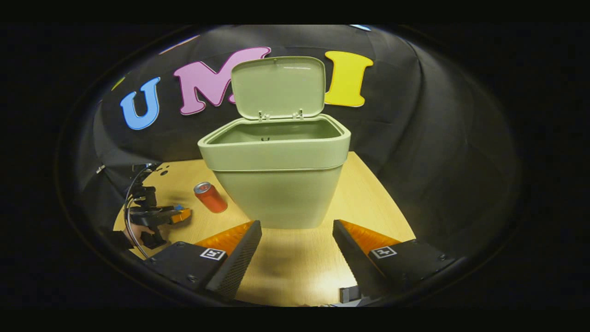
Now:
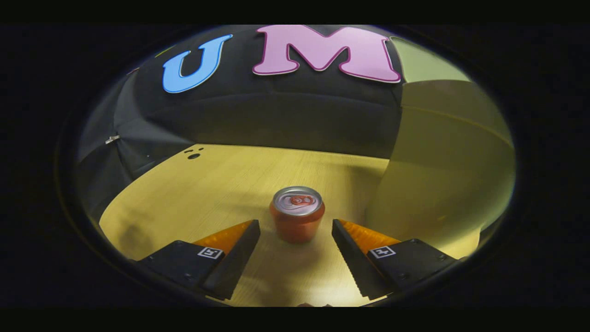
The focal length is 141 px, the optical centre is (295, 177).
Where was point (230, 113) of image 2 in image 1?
[180, 140]
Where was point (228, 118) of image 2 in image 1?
[179, 144]
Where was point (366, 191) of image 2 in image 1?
hidden
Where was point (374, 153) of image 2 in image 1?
hidden
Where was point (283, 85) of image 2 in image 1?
[202, 119]
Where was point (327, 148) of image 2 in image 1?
hidden
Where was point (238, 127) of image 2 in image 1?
[187, 149]
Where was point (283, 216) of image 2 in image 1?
[195, 194]
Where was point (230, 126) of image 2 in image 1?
[182, 148]
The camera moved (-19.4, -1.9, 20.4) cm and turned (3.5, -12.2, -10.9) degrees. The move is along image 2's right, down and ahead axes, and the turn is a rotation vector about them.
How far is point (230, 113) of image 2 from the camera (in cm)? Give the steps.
In image 1: (180, 140)
Lens distortion: too large to triangulate
Depth by eye ~ 40.1 cm
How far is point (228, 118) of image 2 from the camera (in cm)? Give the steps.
In image 1: (179, 144)
Lens distortion: too large to triangulate
Depth by eye ~ 42.2 cm
